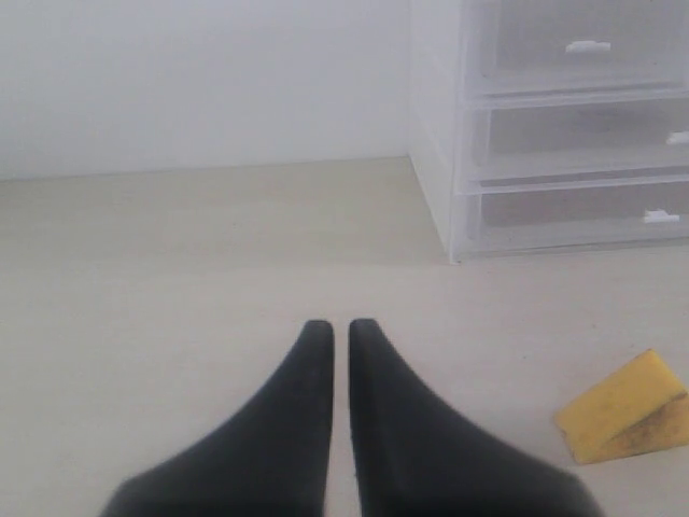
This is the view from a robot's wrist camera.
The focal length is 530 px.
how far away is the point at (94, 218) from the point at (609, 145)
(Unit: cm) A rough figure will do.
52 cm
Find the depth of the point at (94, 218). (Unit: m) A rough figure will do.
0.60 m
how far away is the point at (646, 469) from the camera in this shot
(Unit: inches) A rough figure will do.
12 in
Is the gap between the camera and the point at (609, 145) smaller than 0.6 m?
Yes
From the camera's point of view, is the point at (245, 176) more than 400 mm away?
Yes
